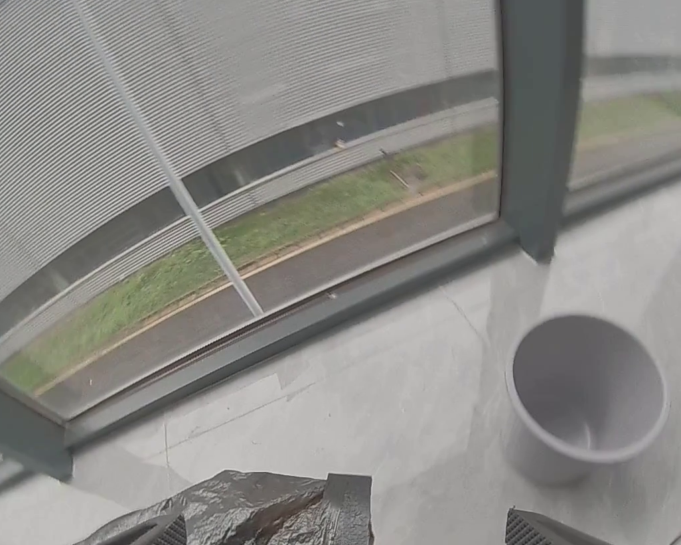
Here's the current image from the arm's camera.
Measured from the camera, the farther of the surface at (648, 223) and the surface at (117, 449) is the surface at (648, 223).
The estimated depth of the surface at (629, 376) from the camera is 38.0cm.
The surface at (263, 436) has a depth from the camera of 65.6cm.
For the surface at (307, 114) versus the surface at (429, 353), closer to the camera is the surface at (307, 114).
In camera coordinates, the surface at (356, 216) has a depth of 79.3cm.
